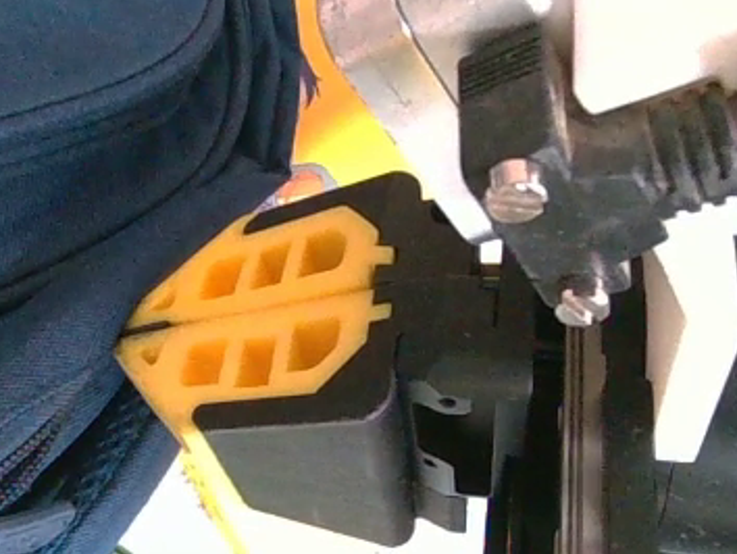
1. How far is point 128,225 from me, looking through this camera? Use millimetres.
~192 mm
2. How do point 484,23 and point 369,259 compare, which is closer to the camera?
point 484,23
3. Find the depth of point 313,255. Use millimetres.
~157 mm
